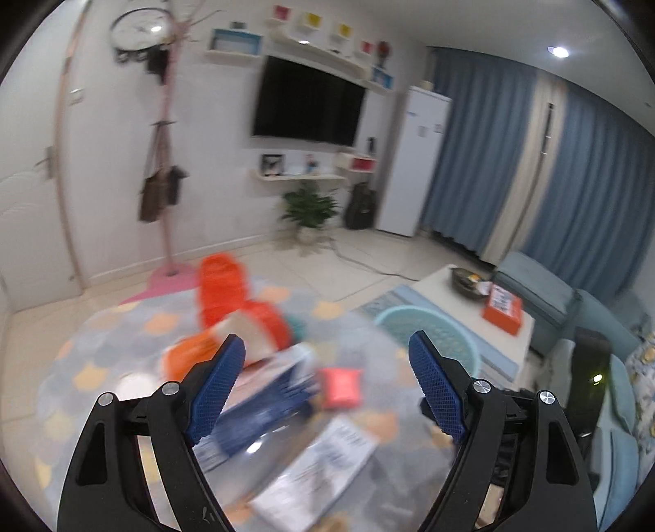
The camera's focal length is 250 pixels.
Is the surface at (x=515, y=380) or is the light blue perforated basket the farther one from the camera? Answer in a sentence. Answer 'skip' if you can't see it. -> Of the surface at (x=515, y=380) and the light blue perforated basket, the more remote from the camera is the surface at (x=515, y=380).
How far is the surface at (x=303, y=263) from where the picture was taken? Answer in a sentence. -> Looking through the camera, the surface at (x=303, y=263) is about 197.3 cm away.
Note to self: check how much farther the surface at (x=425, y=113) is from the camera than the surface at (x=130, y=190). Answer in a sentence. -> The depth offset of the surface at (x=425, y=113) relative to the surface at (x=130, y=190) is 94.8 cm.
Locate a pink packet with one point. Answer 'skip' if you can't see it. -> (x=342, y=383)
